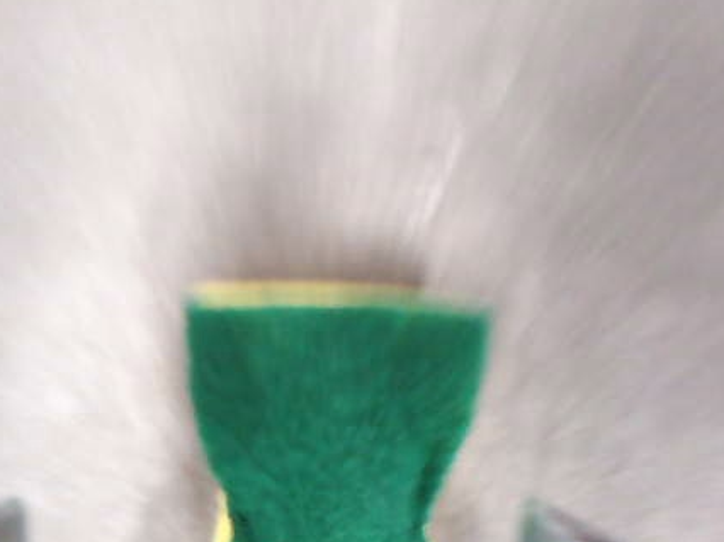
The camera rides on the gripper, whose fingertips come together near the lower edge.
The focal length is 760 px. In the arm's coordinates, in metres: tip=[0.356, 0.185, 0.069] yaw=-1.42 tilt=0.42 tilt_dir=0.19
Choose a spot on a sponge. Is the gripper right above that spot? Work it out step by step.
Sponge: at (335, 389)
Spot straight below the gripper: (276, 498)
Error right in the image ≈ 0.013 m
Error up in the image ≈ 0.023 m
Image right, in the arm's axes = (cos(yaw), sin(yaw)) = (cos(-1.42), sin(-1.42)) = (0.150, -0.989)
Image up, in the arm's axes = (-sin(yaw), cos(yaw)) = (0.989, 0.150)
Move = error right · image right + error up · image up = 0.013 · (0.150, -0.989) + 0.023 · (0.989, 0.150) = (0.025, -0.009) m
Goal = tip + move = (0.356, 0.185) + (0.025, -0.009) = (0.381, 0.176) m
Distance to move = √(0.025² + (-0.009)²) = 0.027 m
Lined up (within 0.02 m)? 0.027 ≥ 0.02, so no
